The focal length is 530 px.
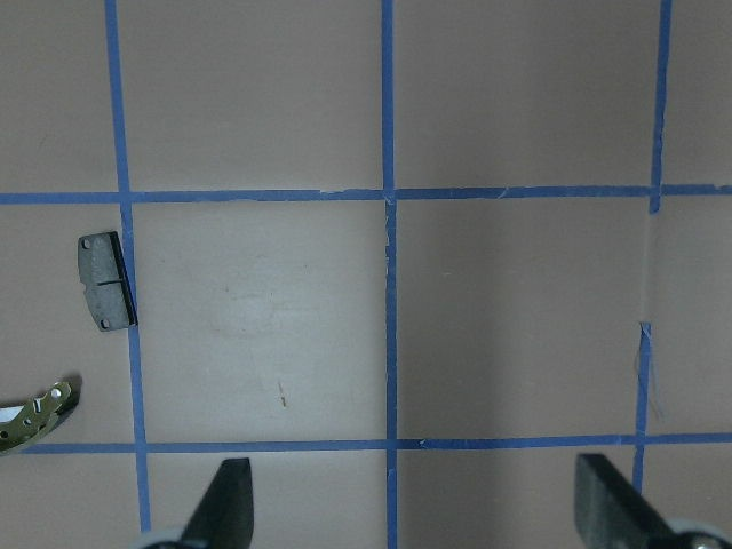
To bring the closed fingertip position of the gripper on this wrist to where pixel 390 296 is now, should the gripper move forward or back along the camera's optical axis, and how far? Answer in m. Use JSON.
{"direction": "forward", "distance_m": 0.332}

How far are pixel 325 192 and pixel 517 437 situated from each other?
0.30 meters

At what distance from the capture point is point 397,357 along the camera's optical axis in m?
0.50

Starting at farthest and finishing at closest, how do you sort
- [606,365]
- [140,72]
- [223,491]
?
[606,365] > [140,72] > [223,491]

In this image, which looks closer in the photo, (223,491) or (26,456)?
(223,491)

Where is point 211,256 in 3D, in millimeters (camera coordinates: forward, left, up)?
(486, 145, 18)

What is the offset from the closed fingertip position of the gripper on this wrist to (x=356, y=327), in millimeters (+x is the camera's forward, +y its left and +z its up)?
(335, 24, 10)

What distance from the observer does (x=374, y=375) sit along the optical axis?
50.1 cm

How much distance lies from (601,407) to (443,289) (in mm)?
191

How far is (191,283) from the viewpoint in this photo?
489 mm

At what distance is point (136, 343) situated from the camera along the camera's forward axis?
49.5 centimetres

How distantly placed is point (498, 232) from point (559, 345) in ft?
0.40

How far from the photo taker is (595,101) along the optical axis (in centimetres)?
47.1

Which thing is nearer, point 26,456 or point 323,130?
point 323,130

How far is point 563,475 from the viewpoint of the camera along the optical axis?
51.6 cm

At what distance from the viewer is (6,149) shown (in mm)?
472

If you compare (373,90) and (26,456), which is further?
(26,456)

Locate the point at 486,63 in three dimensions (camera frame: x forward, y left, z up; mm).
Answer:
(466, -103, 188)

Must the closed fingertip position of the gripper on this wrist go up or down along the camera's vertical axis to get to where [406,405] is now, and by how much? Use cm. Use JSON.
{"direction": "down", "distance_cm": 6.5}

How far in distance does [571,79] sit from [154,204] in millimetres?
388

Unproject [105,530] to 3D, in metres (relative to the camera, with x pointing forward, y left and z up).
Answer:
(0.519, 0.258, -0.249)

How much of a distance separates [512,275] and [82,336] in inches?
15.89

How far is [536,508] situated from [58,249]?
0.52 meters

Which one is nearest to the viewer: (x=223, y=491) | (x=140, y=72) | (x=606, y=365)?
(x=223, y=491)

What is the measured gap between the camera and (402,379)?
1.646 feet

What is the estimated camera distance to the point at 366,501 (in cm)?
51.7

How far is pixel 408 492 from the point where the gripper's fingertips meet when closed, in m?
0.39
